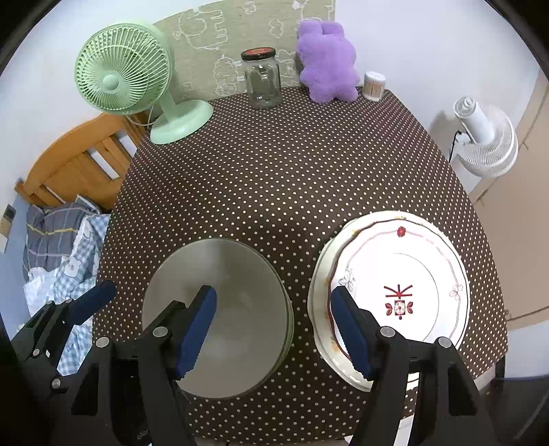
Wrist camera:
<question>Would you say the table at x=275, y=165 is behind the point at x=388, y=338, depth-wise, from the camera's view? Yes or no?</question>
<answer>Yes.</answer>
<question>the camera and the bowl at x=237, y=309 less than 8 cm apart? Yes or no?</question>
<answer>No.</answer>
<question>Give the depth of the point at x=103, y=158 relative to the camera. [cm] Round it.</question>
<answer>Approximately 53 cm.</answer>
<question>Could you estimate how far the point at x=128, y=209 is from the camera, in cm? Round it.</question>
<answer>Approximately 33 cm.</answer>
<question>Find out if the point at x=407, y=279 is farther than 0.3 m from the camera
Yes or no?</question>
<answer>No.</answer>
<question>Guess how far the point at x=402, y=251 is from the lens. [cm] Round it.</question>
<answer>Approximately 21 cm.</answer>
